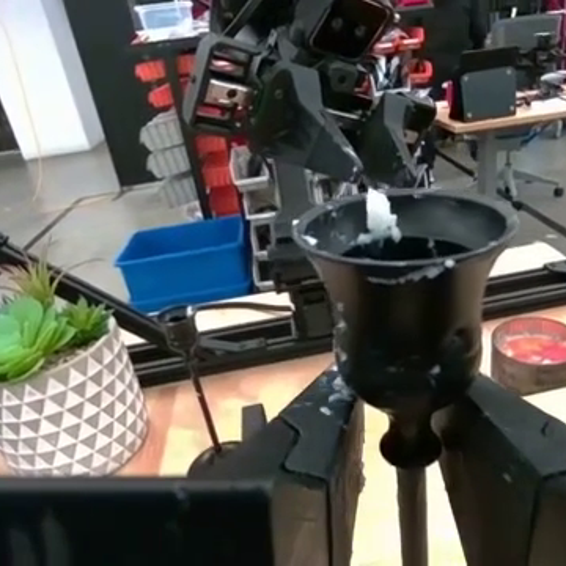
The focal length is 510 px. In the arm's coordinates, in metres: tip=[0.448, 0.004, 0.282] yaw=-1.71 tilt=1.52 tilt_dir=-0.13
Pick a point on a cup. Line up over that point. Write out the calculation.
Cup: at (400, 445)
Where the gripper would land: (392, 373)
Error right in the picture ~ -0.001 m
Error up in the picture ~ -0.021 m
Picture right, in the arm's axes = (cos(yaw), sin(yaw)) = (cos(-1.71), sin(-1.71)) = (-0.139, -0.990)
Picture up, in the arm's axes = (-sin(yaw), cos(yaw)) = (0.990, -0.139)
Move = error right * picture right + error up * picture up = -0.001 * (-0.139, -0.990) + (-0.021) * (0.990, -0.139) = (-0.021, 0.004) m
Goal = tip + move = (0.448, 0.004) + (-0.021, 0.004) = (0.427, 0.008) m
Distance to move = sqrt((-0.021)**2 + 0.004**2) = 0.021 m
Already lined up (within 0.02 m)? 0.021 >= 0.02, so no
